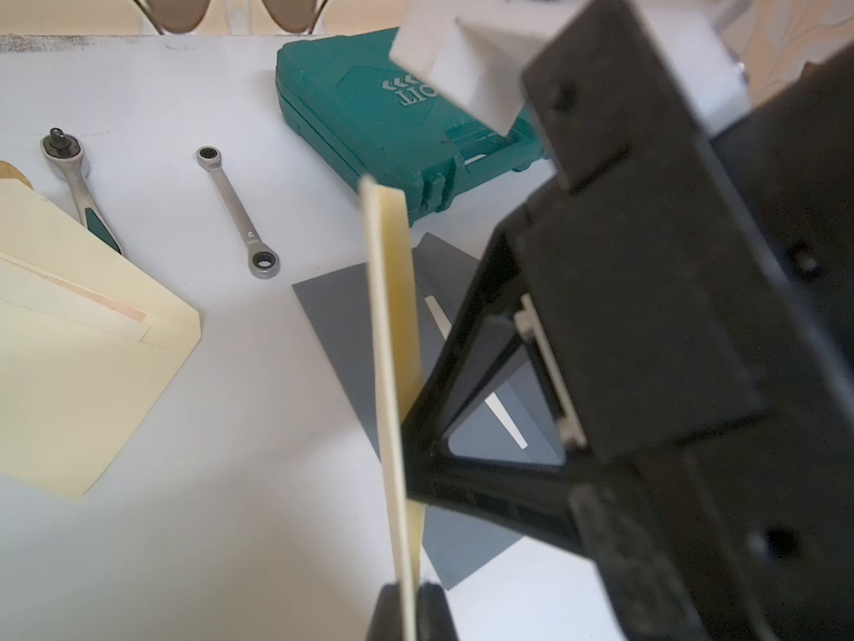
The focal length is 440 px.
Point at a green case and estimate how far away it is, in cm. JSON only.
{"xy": [368, 115], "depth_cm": 36.1}
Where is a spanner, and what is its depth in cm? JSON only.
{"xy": [264, 261], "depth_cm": 33.1}
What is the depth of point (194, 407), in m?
0.264
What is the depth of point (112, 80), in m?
0.399
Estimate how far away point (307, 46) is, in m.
0.390
